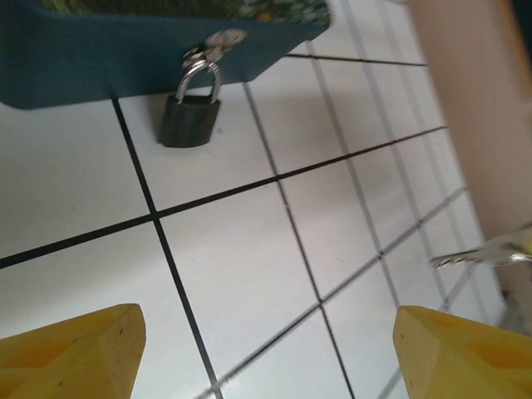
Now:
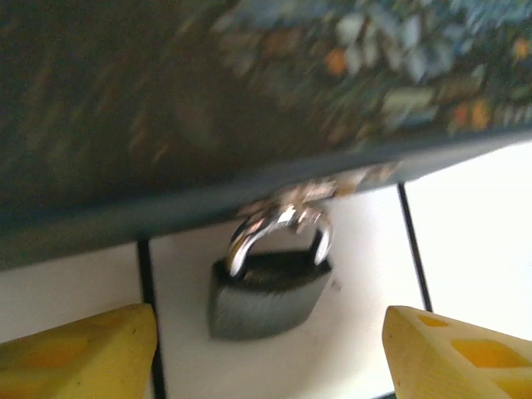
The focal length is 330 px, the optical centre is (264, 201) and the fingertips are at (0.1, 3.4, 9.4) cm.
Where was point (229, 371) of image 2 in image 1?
[174, 166]
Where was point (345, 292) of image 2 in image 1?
[225, 135]
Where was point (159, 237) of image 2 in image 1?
[123, 98]
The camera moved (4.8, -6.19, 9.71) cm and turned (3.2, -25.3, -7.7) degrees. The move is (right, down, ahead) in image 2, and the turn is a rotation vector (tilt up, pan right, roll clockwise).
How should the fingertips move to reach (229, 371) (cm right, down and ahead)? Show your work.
Match in image 1: (174, 166)
Lens distortion: small
Without the rotation = (174, 166) rotated by (-3.2, 25.3, 7.7) degrees = (326, 184)
Disparity in y = 184 - 371 = -187 px
Pixels from centre = 184 - 201 = -17 px
Depth = (focal length * move down - pixels from centre * move ahead) / disparity = (330 * (-6.19) - (-17) * 9.71) / (-187) = (-2042.7 - (-165.07)) / (-187) = -1877.63 / (-187) = 10.0 cm
Right of the camera = (x - centre x) * depth / focal length = (229 - 264) * 10.0 / 330 = -1.1 cm
Down from the camera = (y - centre y) * depth / focal length = (371 - 201) * 10.0 / 330 = 5.2 cm
Offset = (right, down, depth) - fingertips = (-1.1, 5.2, 10.0) - (0.1, 3.4, 9.4) = (-1.2, 1.8, 0.6) cm
Between the fingers? no
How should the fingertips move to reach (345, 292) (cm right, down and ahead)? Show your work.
Match in image 1: (225, 135)
Lens distortion: small
Without the rotation = (225, 135) rotated by (-3.2, 25.3, 7.7) degrees = (383, 157)
Disparity in y = 157 - 292 = -135 px
Pixels from centre = 157 - 201 = -44 px
Depth = (focal length * move down - pixels from centre * move ahead) / disparity = (330 * (-6.19) - (-44) * 9.71) / (-135) = (-2042.7 - (-427.24)) / (-135) = -1615.46 / (-135) = 12.0 cm
Right of the camera = (x - centre x) * depth / focal length = (345 - 264) * 12.0 / 330 = 2.9 cm
Down from the camera = (y - centre y) * depth / focal length = (292 - 201) * 12.0 / 330 = 3.3 cm
Offset = (right, down, depth) - fingertips = (2.9, 3.3, 12.0) - (0.1, 3.4, 9.4) = (2.8, -0.1, 2.6) cm
Between the fingers? no
